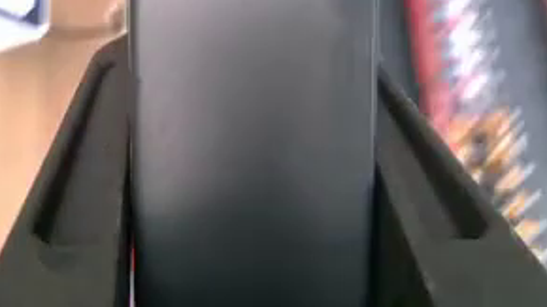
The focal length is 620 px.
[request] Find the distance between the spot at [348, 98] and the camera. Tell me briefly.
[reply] The camera depth at the spot at [348, 98] is 84 mm.
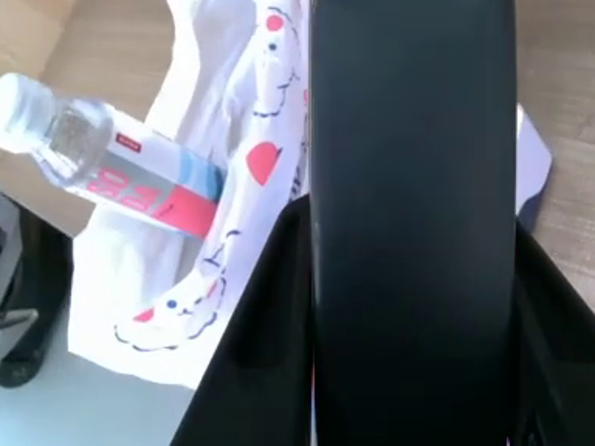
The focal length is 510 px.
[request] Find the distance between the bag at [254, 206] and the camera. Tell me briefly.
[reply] The camera depth at the bag at [254, 206] is 309 mm.
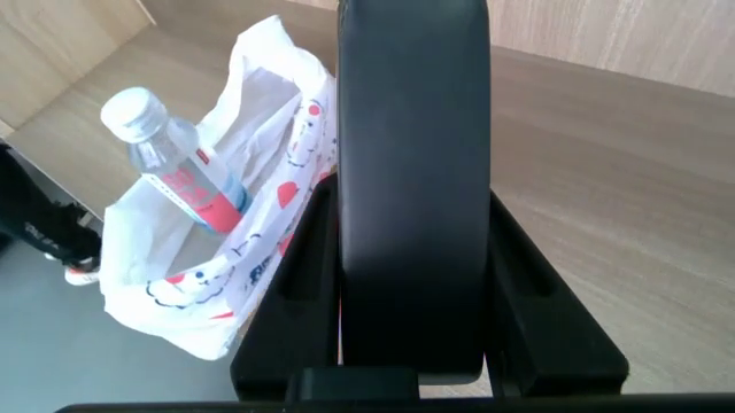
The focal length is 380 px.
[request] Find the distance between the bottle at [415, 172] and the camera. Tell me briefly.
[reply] The camera depth at the bottle at [415, 172] is 81 mm.
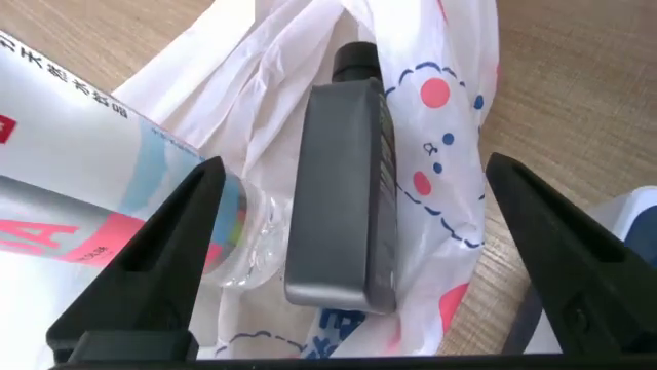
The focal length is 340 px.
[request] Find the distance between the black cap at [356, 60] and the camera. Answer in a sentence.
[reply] The camera depth at the black cap at [356, 60] is 166 mm.
